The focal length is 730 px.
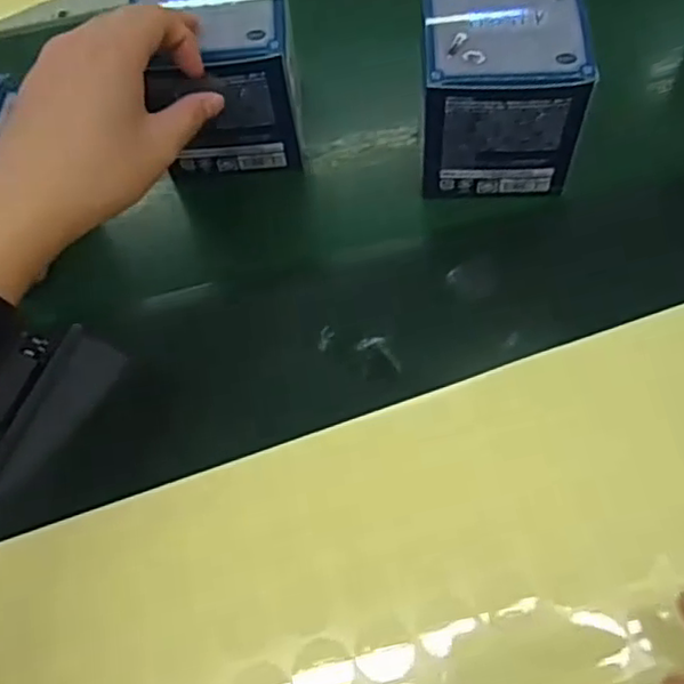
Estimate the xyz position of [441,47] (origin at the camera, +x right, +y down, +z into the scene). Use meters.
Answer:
(0.049, -0.145, 0.342)

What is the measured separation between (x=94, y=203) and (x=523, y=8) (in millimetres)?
227

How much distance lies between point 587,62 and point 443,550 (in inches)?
9.34

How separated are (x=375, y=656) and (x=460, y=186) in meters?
0.241

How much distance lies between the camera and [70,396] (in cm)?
29.3

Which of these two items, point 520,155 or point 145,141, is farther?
point 520,155

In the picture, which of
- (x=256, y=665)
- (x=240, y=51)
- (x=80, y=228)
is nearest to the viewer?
(x=80, y=228)

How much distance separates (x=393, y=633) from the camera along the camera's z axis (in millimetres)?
324

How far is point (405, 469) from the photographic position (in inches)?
13.89

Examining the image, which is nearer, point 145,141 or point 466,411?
point 145,141

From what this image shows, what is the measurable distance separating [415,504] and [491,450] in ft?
0.145

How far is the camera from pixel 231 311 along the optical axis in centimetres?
50.4

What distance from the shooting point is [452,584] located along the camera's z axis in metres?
0.331

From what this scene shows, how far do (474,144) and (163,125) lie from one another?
0.162 meters

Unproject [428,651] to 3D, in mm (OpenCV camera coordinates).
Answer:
(37, 127, 319)

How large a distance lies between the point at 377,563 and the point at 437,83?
0.735 ft

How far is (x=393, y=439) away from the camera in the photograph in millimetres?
358

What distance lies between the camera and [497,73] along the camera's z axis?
0.336m

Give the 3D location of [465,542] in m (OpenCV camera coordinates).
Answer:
(0.056, 0.088, 0.338)

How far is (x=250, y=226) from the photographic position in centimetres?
45.7

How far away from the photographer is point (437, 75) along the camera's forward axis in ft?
1.109

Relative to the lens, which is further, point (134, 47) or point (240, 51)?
point (240, 51)

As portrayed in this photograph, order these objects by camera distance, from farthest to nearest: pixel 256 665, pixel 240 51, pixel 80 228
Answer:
pixel 240 51
pixel 256 665
pixel 80 228
